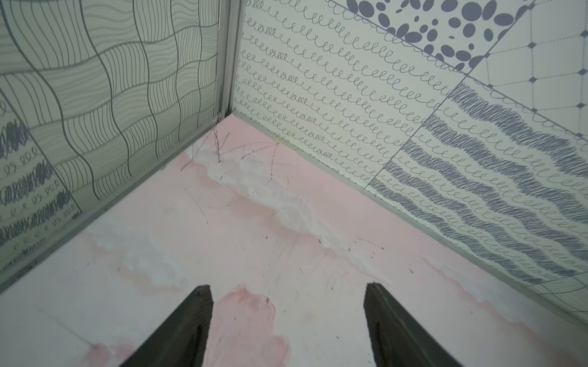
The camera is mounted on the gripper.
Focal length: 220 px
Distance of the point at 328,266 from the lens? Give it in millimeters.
364 mm

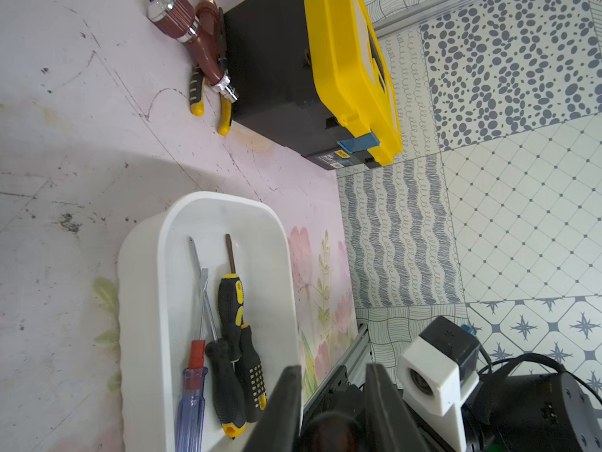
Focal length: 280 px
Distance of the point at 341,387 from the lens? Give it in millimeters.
81 mm

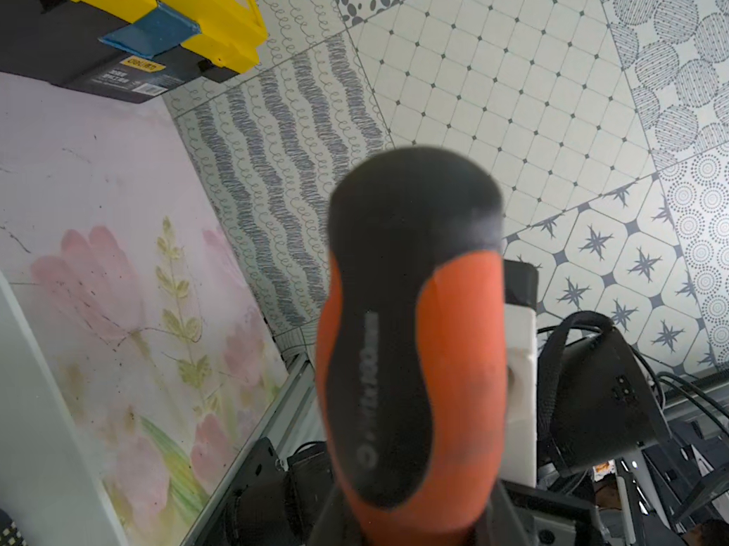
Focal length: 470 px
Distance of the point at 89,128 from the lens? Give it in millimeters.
506 mm

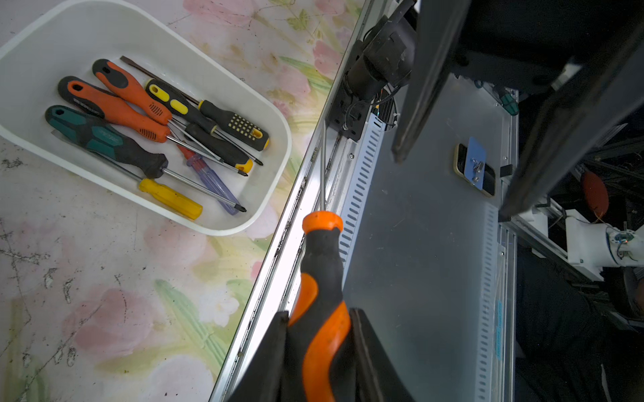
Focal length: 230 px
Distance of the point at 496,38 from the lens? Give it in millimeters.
117 mm

